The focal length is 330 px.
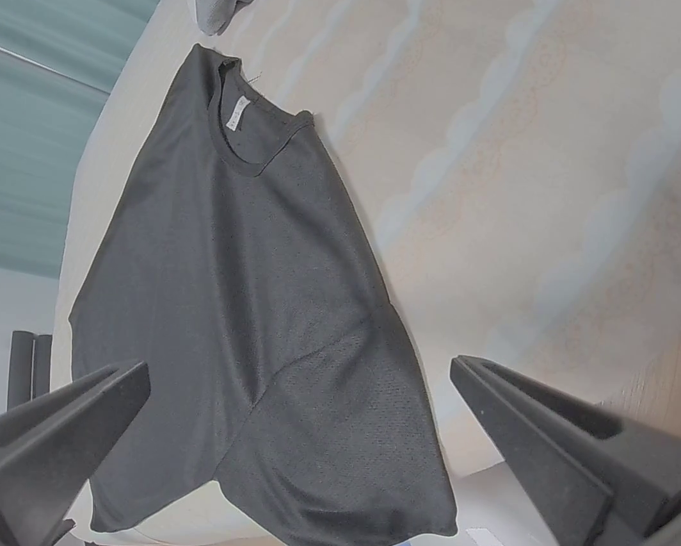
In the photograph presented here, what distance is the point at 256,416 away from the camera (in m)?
0.20

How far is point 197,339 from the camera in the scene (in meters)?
0.26

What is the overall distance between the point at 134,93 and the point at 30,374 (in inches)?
81.70

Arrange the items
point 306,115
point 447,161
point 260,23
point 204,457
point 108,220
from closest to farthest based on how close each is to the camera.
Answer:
point 447,161, point 306,115, point 204,457, point 260,23, point 108,220

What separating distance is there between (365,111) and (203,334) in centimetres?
20.4

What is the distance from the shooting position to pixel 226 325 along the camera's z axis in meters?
0.23

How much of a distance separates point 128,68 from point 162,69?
640 mm

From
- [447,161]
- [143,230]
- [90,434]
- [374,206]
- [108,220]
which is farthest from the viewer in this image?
[108,220]

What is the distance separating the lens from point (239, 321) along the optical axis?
0.22 meters

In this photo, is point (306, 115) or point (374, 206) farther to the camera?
point (306, 115)

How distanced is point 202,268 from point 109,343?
26.8 centimetres

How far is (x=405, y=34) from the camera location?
169 millimetres

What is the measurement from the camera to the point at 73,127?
127.5 cm

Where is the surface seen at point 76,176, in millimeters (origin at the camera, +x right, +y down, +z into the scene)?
(-1190, -388, 1161)

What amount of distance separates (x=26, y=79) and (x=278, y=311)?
184.4 centimetres

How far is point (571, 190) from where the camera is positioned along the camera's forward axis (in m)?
0.12

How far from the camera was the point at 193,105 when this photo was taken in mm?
318

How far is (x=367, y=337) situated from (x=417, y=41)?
0.543ft

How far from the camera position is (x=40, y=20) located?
30.93 inches

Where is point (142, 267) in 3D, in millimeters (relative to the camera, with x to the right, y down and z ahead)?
(-233, 1, 353)

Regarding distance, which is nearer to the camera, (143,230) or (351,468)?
(351,468)

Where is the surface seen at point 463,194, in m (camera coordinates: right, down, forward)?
(0.056, -0.033, 0.144)

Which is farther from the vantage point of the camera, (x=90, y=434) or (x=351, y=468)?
(x=351, y=468)
